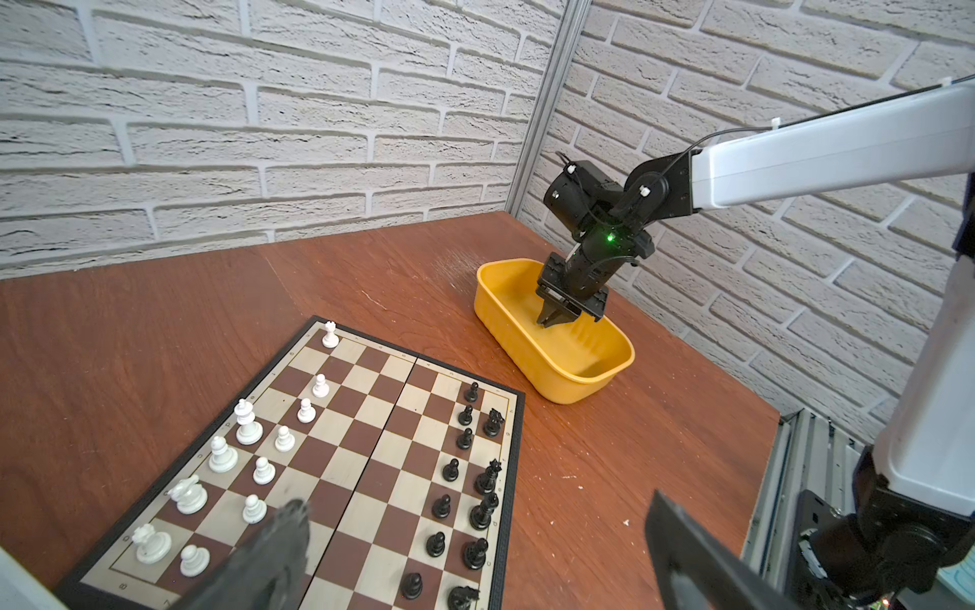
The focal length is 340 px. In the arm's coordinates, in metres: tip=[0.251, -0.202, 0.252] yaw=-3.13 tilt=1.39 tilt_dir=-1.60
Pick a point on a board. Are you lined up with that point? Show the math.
Board: at (363, 438)
Where the gripper would land if lowered straight down: below the image
Gap right in the image ≈ -0.063 m
Gap up in the image ≈ 0.162 m
Image right, in the arm's axes = (cos(yaw), sin(yaw)) = (cos(-3.13), sin(-3.13)) = (-1.000, -0.012)
Image up, in the arm's axes = (-sin(yaw), cos(yaw)) = (0.012, -1.000)
Move = gap right × image right + gap up × image up = -0.063 × (-1.000, -0.012) + 0.162 × (0.012, -1.000) = (0.065, -0.161) m
New position = tip + move = (0.251, -0.202) + (0.065, -0.161) = (0.316, -0.363) m
Distance to move = √(0.065² + (-0.161)²) = 0.174 m
Lined up (within 0.02 m)? 0.174 ≥ 0.02, so no
